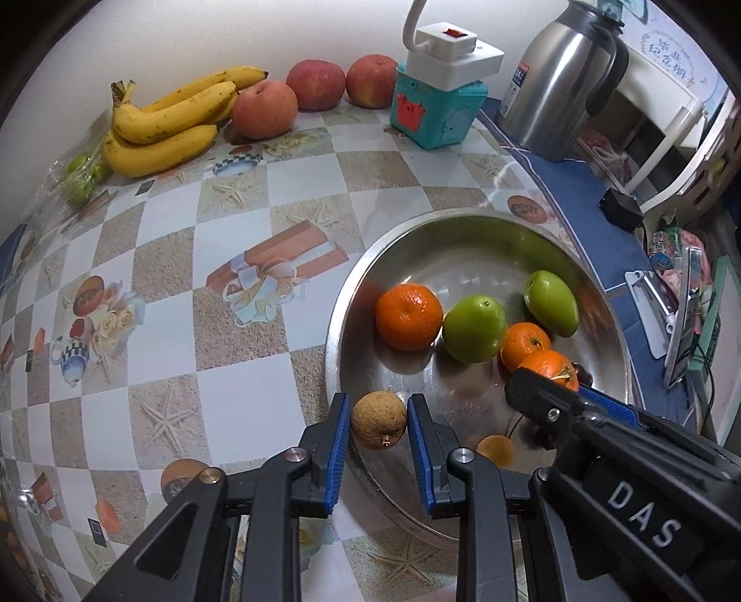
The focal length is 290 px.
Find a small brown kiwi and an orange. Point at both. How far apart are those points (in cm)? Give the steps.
Small brown kiwi: at (379, 415), depth ~ 11.0 cm
Orange: at (407, 312), depth ~ 15.2 cm
Offset in the image plane ~ 4.6 cm
Depth offset = 15.2 - 11.0 = 4.2 cm
Straight-line distance = sqrt(offset in the image plane**2 + depth offset**2) = sqrt(4.6**2 + 4.2**2) = 6.2 cm
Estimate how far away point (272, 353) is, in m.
0.167
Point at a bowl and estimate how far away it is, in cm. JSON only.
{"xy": [461, 253], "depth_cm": 19.9}
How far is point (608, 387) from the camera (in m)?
0.168
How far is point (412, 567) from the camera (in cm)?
12.8
